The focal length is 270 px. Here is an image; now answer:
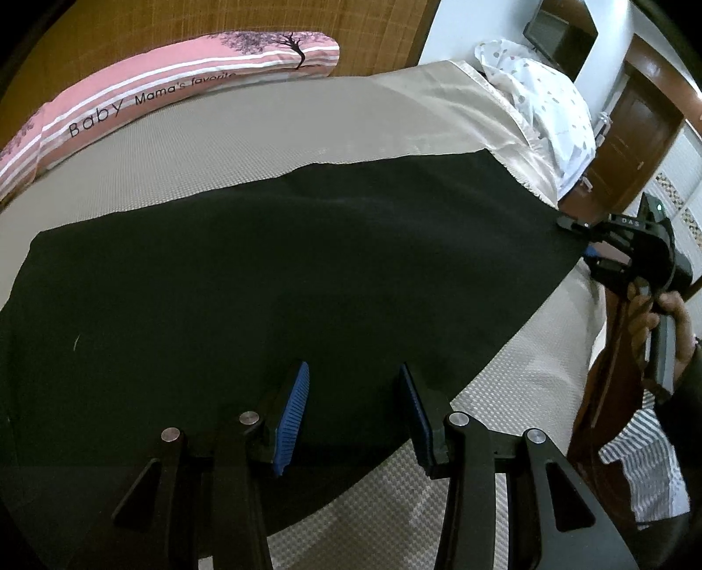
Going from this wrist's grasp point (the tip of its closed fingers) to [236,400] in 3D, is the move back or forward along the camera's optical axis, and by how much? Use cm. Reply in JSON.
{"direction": "back", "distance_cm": 2.2}

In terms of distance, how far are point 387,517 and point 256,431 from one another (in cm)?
8.1

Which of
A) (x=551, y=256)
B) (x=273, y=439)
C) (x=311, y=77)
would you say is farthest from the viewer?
(x=311, y=77)

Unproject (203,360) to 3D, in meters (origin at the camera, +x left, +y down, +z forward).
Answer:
(0.072, 0.031, 0.114)

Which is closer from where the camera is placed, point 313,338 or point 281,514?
point 281,514

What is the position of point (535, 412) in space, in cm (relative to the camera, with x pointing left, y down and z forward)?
(-11.9, 7.6, 13.6)

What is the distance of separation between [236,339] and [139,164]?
0.774 ft

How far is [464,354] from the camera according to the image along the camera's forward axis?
0.147m

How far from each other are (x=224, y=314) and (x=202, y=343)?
1.9cm

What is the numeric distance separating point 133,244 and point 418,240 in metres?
0.199

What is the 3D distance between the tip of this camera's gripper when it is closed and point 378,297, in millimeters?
44

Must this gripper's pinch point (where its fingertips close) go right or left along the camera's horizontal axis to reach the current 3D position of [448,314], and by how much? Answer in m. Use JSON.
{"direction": "right", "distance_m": 0.059}

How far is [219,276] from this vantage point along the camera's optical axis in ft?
0.455

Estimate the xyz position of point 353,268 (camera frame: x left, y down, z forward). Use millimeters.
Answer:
(0, -17, 161)

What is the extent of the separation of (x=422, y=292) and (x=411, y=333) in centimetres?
3.0

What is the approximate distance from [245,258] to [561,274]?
276mm

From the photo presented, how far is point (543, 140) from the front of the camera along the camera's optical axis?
0.555 meters

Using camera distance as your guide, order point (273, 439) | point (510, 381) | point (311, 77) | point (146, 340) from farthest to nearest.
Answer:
point (311, 77) > point (510, 381) > point (146, 340) > point (273, 439)

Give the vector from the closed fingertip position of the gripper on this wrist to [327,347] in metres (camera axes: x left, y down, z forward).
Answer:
(0.013, -0.009, 0.002)

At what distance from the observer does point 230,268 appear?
14.3 centimetres

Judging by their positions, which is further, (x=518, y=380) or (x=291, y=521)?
(x=518, y=380)

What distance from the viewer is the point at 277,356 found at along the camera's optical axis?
0.124 metres

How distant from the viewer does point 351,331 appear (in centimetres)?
13.9

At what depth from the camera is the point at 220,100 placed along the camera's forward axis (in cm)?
28.7

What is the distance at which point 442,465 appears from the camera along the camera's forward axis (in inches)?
2.45

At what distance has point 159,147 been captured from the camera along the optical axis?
8.14 inches
